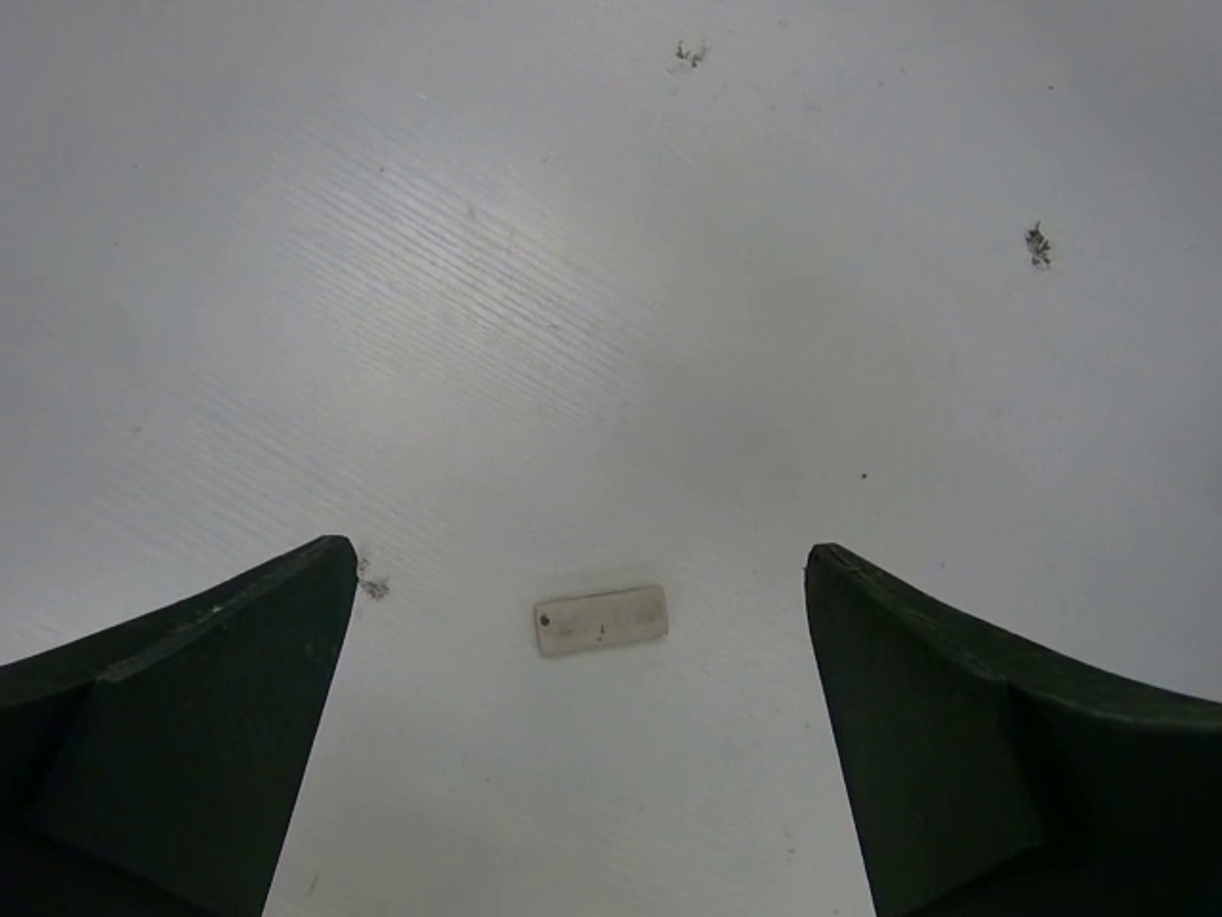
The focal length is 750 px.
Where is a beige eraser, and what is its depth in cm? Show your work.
Pixel: (613, 619)
Endpoints: (537, 630), (665, 612)
Span in the image = √((665 - 537)² + (630 - 612)²) = 129 px
Actual span ≈ 5.3 cm
Distance from the camera = focal length × actual span / span in the image = 750 × 5.3 / 129 = 30.8 cm
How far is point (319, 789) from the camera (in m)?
0.286
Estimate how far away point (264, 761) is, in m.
0.112
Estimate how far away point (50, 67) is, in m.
0.283
